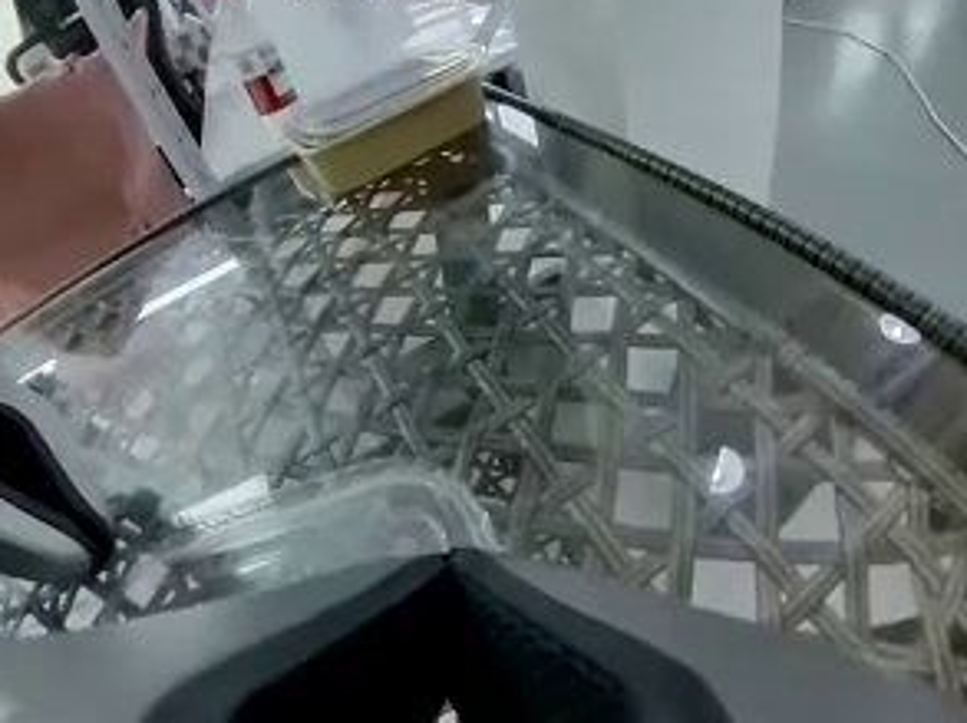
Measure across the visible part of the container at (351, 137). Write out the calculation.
Real size ≈ 15.7 cm
Edges: (300, 160), (481, 70)
Apparent size = √((481 − 300)² + (160 − 70)²) = 202 px
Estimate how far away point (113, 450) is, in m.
0.258
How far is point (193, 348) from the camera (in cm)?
30.6
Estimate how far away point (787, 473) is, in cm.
15.2
